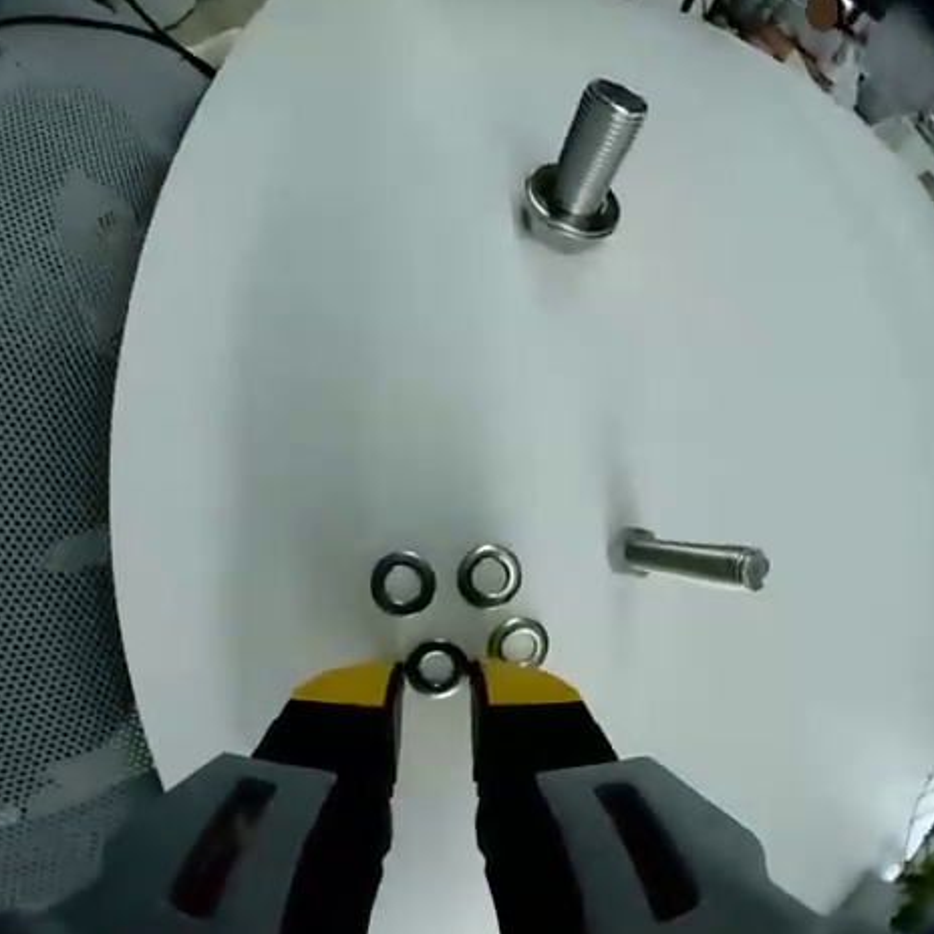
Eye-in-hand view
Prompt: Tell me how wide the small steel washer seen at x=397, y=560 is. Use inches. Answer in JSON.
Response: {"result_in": 0.8}

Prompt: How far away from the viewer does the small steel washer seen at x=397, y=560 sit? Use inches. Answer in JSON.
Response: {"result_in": 5.0}

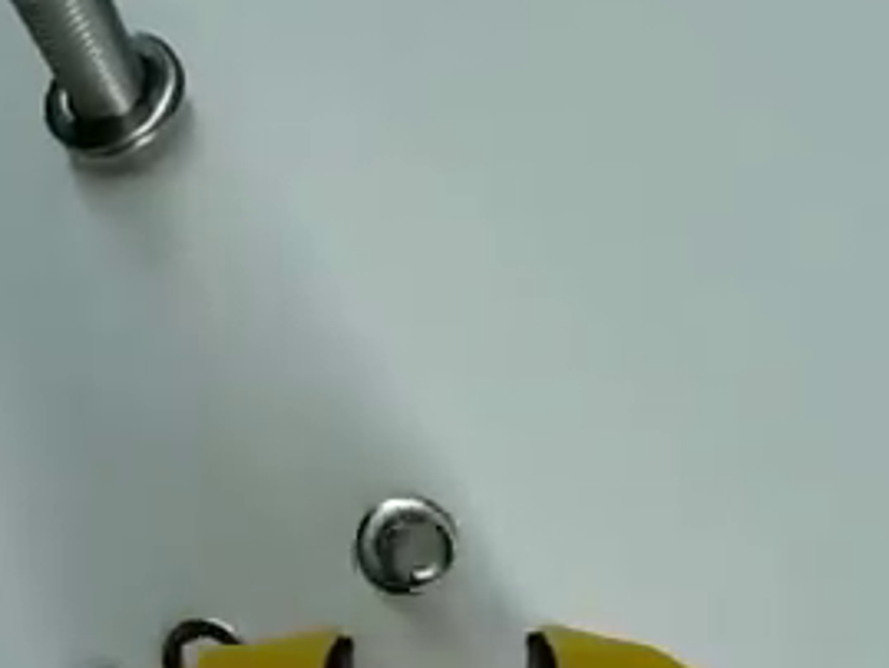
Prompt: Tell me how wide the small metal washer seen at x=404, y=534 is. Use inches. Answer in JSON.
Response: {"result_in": 0.8}

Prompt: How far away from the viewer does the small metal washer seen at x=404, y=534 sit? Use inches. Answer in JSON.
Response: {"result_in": 5.6}

